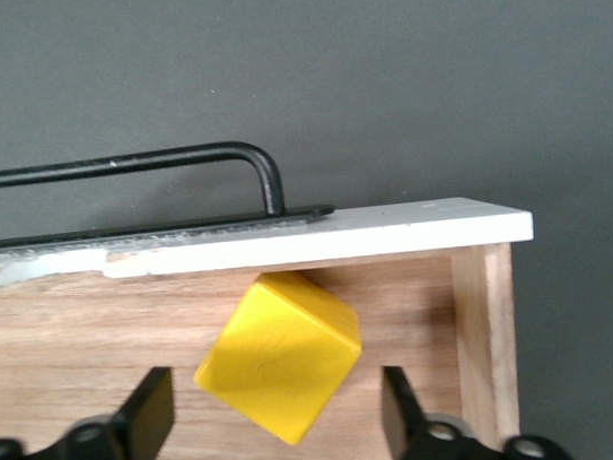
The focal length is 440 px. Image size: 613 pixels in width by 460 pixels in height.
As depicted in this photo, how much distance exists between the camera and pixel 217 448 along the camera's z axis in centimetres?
24.4

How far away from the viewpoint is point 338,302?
0.221m

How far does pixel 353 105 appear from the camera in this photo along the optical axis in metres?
0.301

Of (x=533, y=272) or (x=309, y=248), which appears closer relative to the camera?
(x=309, y=248)

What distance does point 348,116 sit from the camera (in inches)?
11.91

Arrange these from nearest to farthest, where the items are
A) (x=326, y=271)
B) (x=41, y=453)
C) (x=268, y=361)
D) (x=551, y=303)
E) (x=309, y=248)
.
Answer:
(x=41, y=453)
(x=309, y=248)
(x=268, y=361)
(x=326, y=271)
(x=551, y=303)

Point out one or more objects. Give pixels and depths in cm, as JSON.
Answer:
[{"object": "yellow block", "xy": [280, 355], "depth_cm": 17.5}]

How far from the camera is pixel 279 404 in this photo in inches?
7.01

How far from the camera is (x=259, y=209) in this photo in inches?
12.28

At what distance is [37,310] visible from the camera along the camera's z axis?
0.236 m

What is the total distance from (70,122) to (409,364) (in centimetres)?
28.0

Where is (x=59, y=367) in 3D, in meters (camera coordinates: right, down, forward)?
(-0.140, 0.078, 0.241)

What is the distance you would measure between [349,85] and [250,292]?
0.183m

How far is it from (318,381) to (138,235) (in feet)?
0.300

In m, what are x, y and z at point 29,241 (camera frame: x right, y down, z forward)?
(-0.109, 0.004, 0.169)

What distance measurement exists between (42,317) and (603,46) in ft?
1.260

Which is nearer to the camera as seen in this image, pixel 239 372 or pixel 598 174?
pixel 239 372

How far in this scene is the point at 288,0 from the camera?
0.954ft
